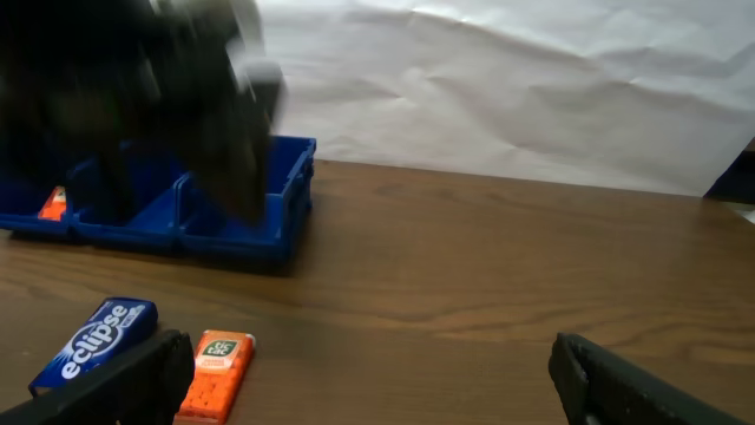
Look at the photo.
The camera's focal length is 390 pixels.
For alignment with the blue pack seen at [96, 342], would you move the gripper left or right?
Going by the photo, left.
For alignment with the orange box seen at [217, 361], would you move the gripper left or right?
Going by the photo, left.
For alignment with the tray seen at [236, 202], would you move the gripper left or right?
Going by the photo, left.
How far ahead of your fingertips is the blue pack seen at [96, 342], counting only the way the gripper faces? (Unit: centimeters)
11.0cm ahead.
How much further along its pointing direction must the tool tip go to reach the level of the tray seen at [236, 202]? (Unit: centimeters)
Looks like 7.1cm.
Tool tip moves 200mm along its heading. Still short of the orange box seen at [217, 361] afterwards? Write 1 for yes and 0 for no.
0
